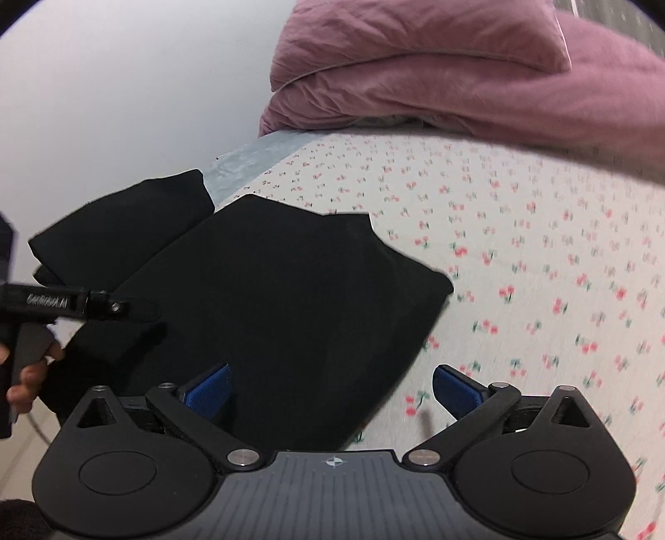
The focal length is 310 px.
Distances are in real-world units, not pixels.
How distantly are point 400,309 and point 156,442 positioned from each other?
0.556 ft

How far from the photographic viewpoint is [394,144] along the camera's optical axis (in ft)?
1.568

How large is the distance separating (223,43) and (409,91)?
1.032 metres

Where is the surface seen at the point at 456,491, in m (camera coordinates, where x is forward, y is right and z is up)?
(0.046, 0.022, -0.037)

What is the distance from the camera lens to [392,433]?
0.159 metres

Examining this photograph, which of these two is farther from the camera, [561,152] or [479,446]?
[561,152]

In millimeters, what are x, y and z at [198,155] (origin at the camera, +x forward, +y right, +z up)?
(1080, -565, 551)

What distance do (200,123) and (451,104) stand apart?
3.353 ft

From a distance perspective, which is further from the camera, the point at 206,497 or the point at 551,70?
the point at 551,70

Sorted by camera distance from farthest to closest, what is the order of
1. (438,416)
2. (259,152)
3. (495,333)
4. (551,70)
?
1. (259,152)
2. (551,70)
3. (495,333)
4. (438,416)

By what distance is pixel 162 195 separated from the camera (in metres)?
0.405

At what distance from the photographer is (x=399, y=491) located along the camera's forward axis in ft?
0.152

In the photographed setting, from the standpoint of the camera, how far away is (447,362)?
0.601ft

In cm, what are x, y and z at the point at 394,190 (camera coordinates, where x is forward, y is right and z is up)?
(36.4, 7.0, 12.5)

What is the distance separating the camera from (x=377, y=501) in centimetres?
4.4

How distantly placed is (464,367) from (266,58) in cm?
149.0

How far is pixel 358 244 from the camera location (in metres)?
0.250

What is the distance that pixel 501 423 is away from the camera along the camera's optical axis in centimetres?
6.8

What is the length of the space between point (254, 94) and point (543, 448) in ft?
4.828

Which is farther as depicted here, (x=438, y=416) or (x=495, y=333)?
(x=495, y=333)

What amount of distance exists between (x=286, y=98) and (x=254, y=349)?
0.659 meters

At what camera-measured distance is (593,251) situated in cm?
21.4

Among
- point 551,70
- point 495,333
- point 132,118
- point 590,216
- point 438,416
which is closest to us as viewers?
point 438,416
